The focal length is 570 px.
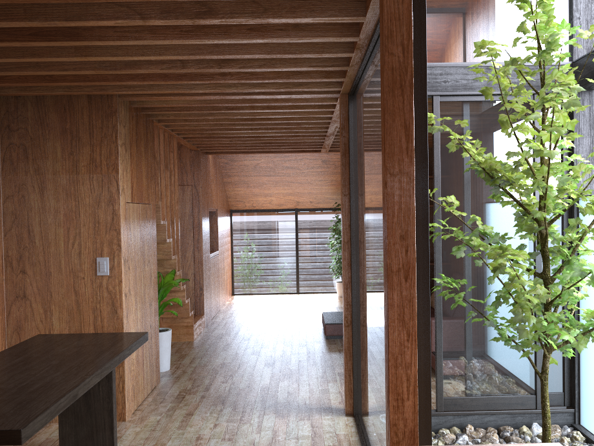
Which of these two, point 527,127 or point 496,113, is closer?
point 527,127

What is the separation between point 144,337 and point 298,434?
119cm

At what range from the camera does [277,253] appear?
10.4 m

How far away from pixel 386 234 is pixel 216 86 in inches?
89.9

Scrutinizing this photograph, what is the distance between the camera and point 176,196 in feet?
20.1

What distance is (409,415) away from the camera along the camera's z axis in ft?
6.53

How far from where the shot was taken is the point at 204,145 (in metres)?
6.88

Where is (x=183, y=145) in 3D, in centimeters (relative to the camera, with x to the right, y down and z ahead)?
(-134, -92, 681)

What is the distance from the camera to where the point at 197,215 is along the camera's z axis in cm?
741

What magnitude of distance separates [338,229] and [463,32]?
5.87 metres

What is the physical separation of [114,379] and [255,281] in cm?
691

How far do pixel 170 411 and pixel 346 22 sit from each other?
3098 millimetres

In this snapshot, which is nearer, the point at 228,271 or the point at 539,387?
the point at 539,387

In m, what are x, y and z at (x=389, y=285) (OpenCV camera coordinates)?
(0.32, 0.22, 1.99)

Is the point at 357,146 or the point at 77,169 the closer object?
the point at 357,146

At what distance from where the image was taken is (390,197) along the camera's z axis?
198cm

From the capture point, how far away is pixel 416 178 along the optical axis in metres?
2.03

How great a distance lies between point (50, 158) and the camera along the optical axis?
13.3 ft

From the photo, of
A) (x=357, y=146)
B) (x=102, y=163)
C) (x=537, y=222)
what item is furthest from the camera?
(x=102, y=163)

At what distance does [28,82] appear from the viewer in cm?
361

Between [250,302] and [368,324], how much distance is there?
6.35 m

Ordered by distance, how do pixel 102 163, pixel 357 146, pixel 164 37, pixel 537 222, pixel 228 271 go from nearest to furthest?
1. pixel 164 37
2. pixel 537 222
3. pixel 357 146
4. pixel 102 163
5. pixel 228 271

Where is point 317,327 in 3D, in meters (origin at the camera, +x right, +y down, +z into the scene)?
(0.26, 1.34, 7.31)
